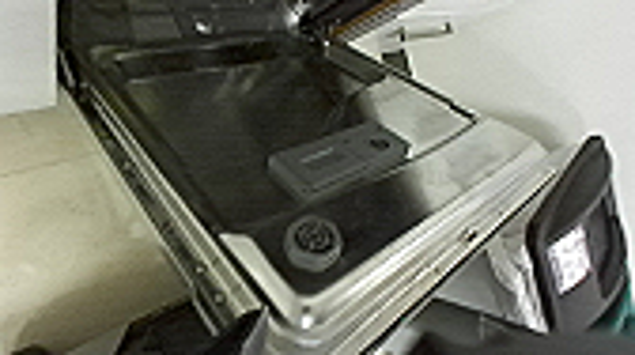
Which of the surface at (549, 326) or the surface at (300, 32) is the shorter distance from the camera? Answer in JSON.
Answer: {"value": "surface at (549, 326)"}
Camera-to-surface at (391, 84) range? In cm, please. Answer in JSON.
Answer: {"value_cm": 69.6}
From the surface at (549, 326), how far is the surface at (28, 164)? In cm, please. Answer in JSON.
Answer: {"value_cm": 109.0}
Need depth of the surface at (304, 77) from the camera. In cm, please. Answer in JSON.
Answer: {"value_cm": 70.2}
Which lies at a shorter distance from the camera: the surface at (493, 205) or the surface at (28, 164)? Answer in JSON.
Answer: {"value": "surface at (493, 205)"}
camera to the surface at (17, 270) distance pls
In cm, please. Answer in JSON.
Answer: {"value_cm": 67.9}
